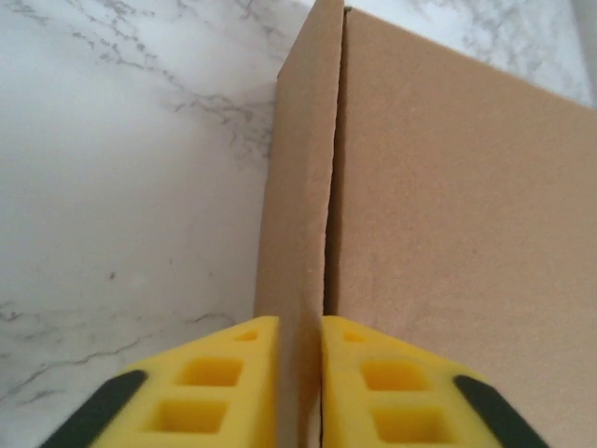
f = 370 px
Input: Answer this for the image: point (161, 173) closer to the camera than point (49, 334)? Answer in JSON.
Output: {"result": false}
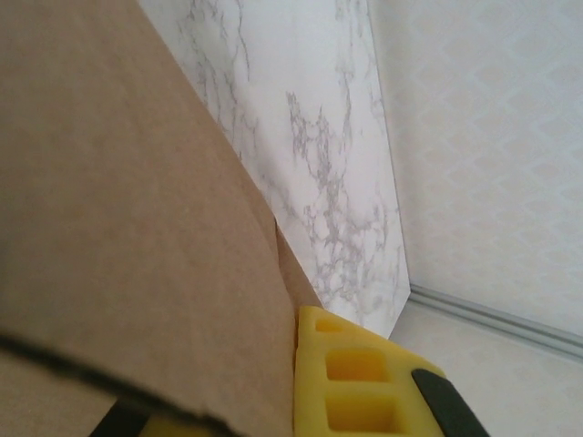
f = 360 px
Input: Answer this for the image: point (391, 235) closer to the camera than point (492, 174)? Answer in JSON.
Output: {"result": false}
